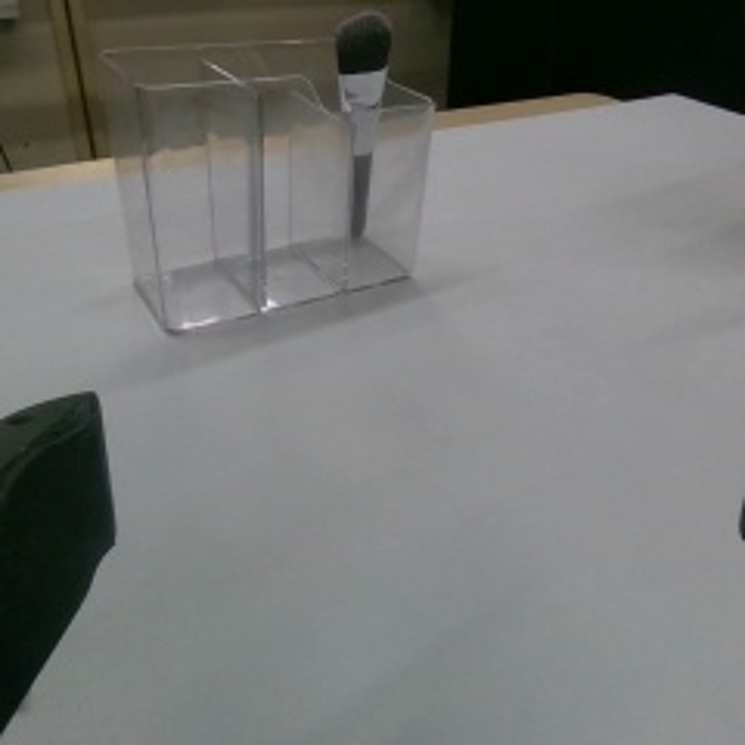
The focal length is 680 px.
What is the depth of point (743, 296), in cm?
34.5
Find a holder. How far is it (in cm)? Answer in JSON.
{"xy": [231, 125], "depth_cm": 24.4}
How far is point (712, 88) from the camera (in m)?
1.18
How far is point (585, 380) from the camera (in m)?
0.28
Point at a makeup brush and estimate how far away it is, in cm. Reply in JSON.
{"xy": [377, 48], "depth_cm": 24.6}
